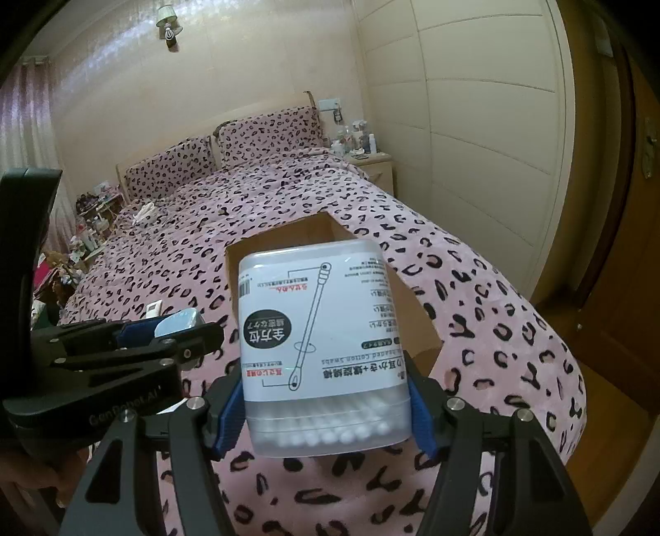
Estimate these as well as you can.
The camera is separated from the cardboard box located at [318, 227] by 33 centimetres.
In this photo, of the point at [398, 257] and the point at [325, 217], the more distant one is the point at [398, 257].
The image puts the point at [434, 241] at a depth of 50 centimetres.
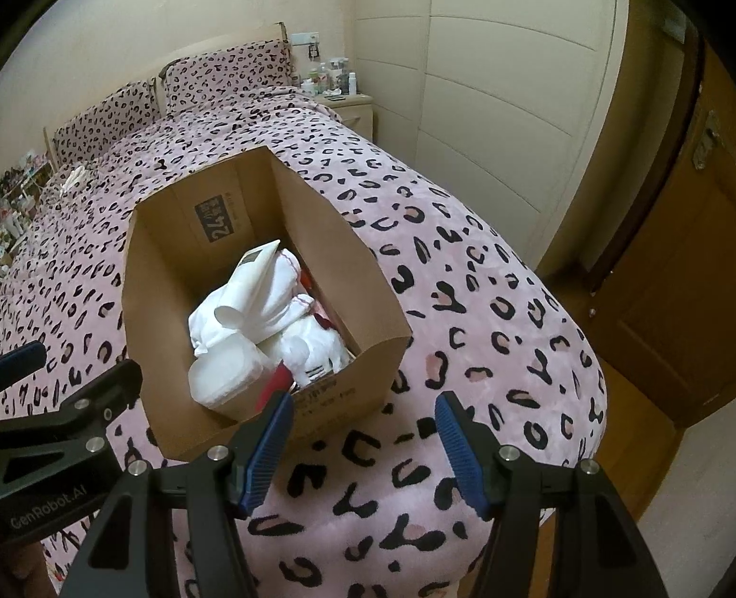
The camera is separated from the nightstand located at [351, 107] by 142 centimetres.
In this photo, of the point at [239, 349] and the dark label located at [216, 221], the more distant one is the dark label located at [216, 221].
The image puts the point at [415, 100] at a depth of 115 centimetres.
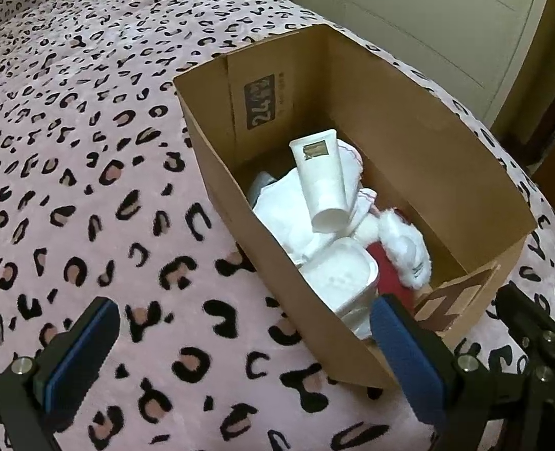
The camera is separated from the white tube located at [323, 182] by 23 centimetres.
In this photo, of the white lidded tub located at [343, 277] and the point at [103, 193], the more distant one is the point at [103, 193].
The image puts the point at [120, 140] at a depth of 37 centimetres.
